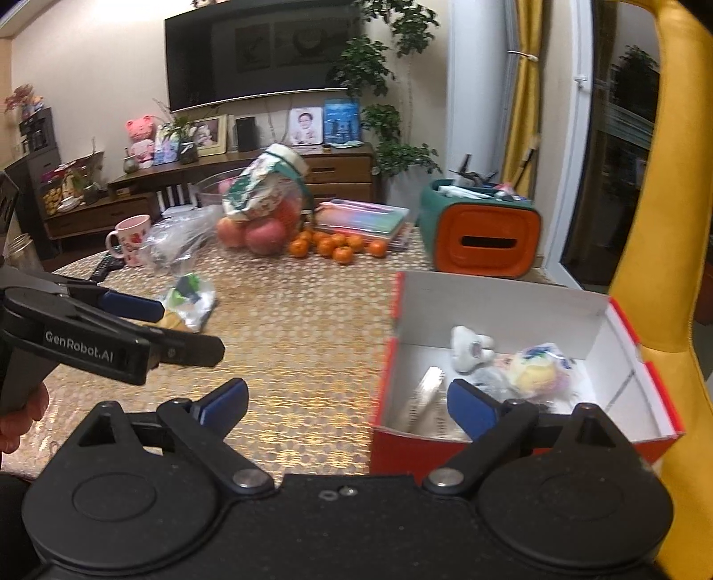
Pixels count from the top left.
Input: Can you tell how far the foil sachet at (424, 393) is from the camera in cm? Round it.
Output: around 31 cm
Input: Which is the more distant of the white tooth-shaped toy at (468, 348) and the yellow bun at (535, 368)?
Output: the white tooth-shaped toy
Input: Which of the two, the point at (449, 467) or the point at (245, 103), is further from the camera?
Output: the point at (245, 103)
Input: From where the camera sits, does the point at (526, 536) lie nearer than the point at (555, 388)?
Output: yes
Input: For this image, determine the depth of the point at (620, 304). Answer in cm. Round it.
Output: around 42 cm
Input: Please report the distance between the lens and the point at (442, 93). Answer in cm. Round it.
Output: around 153 cm
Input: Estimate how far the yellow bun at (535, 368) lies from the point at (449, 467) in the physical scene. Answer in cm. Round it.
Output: around 32 cm
